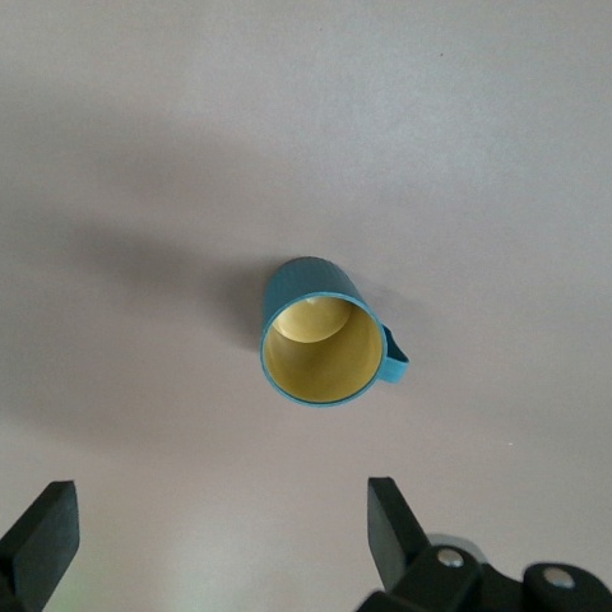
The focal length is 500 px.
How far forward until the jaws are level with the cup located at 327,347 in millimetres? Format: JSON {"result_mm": 226}
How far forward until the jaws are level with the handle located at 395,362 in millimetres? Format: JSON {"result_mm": 173}
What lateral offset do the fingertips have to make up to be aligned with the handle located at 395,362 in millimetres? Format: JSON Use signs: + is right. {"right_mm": 108}
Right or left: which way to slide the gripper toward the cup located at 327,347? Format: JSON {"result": "right"}
